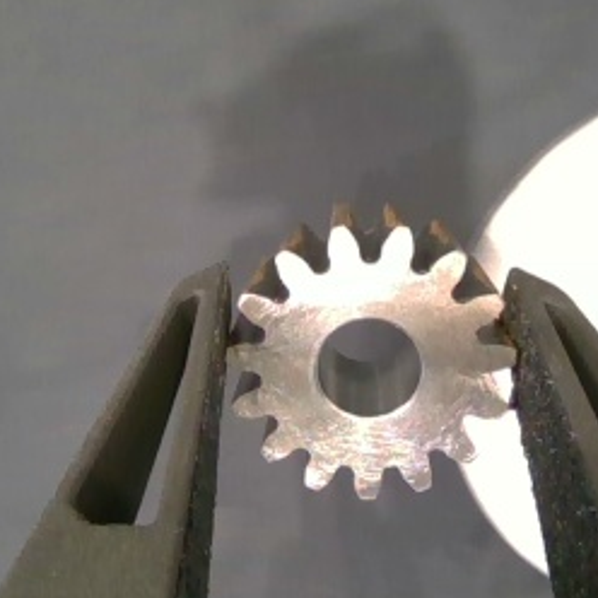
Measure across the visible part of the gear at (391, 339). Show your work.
Actual size ≈ 4.3 cm
Opposite edges: (263, 454), (473, 266)
Apparent size = √((473 − 263)² + (454 − 266)²) = 282 px
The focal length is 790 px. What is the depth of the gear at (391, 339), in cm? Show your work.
Depth = focal length × actual size / apparent size = 790 × 4.3 / 282 = 12.0 cm
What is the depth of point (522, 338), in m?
0.109
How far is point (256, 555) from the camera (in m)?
0.203
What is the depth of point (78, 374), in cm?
19.0
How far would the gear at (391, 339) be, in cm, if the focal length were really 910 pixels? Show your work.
Depth = focal length × actual size / apparent size = 910 × 4.3 / 282 = 13.9 cm
